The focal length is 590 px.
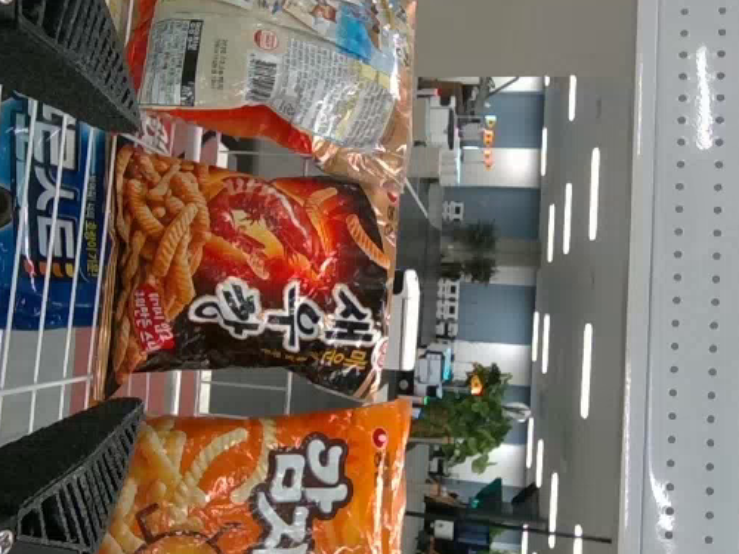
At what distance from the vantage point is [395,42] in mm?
424

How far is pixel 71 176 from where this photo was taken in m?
0.394

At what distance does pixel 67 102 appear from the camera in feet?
0.483

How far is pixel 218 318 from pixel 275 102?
145mm

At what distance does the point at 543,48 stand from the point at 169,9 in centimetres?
174.7

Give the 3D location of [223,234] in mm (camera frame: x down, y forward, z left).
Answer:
(-28, 373, 93)

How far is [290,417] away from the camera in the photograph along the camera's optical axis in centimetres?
40.6

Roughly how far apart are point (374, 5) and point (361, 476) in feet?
1.120

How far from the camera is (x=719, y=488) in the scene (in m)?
0.378

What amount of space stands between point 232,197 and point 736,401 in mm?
354

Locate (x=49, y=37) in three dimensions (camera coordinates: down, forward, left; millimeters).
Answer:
(-49, 117, 66)

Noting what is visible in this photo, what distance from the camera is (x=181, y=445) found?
0.374 meters

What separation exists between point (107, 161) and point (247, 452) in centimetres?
22.2

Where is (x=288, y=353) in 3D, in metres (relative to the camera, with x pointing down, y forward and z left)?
(0.051, 0.392, 0.054)

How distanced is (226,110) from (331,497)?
26.6 cm

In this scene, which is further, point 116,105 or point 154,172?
point 154,172

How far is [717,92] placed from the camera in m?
0.395

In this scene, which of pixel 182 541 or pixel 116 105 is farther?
pixel 182 541

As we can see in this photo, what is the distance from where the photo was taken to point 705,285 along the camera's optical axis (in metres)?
0.385

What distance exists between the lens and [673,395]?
0.385 m

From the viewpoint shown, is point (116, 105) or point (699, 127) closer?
point (116, 105)
